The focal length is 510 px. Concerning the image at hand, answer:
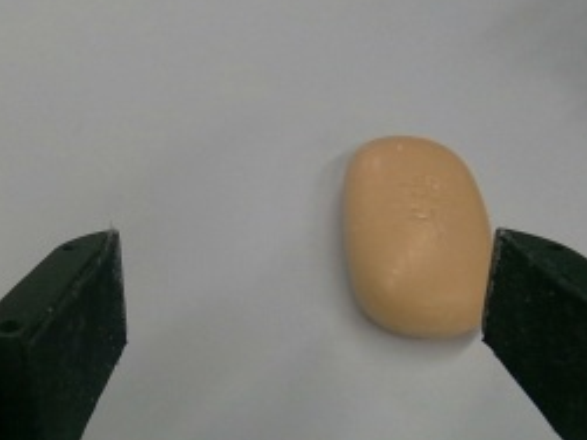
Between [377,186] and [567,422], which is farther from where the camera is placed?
[377,186]

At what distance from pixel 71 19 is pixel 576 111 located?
0.282 meters

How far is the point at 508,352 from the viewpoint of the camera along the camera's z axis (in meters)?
0.093

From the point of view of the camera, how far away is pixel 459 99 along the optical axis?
0.904 ft

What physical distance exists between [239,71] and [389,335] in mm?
160

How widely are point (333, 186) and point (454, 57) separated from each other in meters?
0.124

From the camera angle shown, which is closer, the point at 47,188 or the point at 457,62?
the point at 47,188

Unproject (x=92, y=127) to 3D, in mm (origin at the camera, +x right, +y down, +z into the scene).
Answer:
(-97, -45, 238)

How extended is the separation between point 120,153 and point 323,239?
10.2cm

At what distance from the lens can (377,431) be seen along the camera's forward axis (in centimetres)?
17.1

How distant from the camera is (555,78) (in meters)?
0.294

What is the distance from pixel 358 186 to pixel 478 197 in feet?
0.158

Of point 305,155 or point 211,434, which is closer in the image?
point 211,434

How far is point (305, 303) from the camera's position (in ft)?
0.645

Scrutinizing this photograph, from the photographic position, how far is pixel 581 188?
24.7 cm

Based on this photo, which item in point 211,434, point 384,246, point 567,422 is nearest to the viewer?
point 567,422

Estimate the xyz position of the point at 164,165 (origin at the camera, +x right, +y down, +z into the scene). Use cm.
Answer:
(-5.9, -2.5, 23.0)

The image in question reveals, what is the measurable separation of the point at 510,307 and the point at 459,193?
121 mm

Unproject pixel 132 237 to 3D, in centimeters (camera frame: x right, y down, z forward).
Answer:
(-6.7, 0.7, 20.6)

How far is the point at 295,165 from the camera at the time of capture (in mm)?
237

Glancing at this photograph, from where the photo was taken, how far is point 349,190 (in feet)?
0.693

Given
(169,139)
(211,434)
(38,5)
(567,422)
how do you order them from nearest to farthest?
(567,422) < (211,434) < (169,139) < (38,5)

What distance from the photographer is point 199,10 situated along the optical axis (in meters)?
0.301
